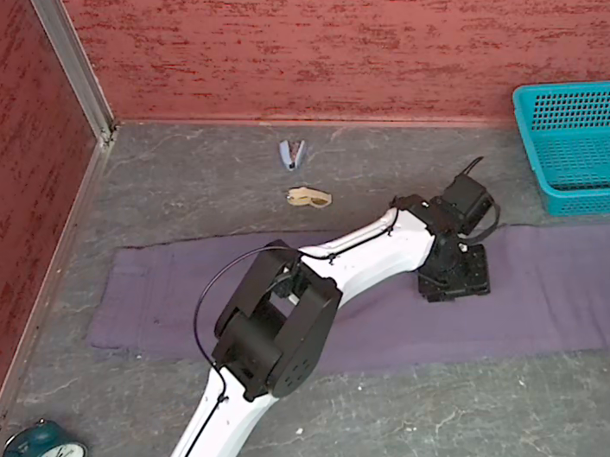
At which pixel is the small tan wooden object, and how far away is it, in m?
(301, 195), 1.104 m
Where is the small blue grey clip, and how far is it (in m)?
(289, 151), 1.171 m
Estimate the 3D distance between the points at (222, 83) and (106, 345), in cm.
52.2
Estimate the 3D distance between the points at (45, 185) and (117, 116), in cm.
24.0
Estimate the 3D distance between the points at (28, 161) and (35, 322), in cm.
26.3
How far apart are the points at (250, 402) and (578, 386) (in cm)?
52.2
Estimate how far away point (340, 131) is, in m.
1.24
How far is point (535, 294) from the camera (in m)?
1.00
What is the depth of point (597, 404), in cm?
89.3
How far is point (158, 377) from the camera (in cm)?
91.3
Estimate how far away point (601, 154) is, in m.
1.19
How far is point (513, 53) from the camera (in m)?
1.14
